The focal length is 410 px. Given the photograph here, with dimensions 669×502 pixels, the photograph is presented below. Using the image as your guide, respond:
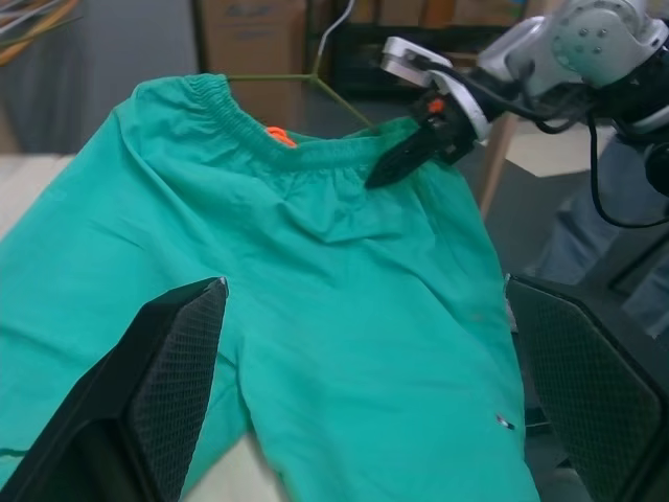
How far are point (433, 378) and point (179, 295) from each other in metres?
0.24

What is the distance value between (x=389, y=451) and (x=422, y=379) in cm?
6.0

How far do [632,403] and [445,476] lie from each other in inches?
7.64

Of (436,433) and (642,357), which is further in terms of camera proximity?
(436,433)

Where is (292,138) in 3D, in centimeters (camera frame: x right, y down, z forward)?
(-4.0, -10.8, 38.8)

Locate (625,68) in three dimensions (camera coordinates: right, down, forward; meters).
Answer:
(0.210, -0.134, 0.293)

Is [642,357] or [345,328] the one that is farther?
[345,328]

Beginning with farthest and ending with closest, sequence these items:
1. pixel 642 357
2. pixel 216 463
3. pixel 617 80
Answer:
pixel 617 80 > pixel 216 463 > pixel 642 357

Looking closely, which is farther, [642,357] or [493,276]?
[493,276]

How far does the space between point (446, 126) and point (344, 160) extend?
97mm

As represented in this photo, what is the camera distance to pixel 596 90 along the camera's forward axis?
312mm

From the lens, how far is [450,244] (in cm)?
37.0

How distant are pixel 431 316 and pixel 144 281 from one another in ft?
0.72

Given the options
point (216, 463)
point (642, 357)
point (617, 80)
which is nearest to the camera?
point (642, 357)

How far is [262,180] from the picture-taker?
1.216 feet

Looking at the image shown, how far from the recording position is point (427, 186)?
14.67 inches

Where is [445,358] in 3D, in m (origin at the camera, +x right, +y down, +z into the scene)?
(0.081, 0.077, 0.299)

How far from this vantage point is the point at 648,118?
1.041ft

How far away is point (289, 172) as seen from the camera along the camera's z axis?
0.38m

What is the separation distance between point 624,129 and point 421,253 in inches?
7.63

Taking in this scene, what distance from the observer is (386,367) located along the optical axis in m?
0.29

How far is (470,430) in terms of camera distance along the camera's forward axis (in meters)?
0.25

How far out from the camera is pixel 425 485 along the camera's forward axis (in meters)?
0.22
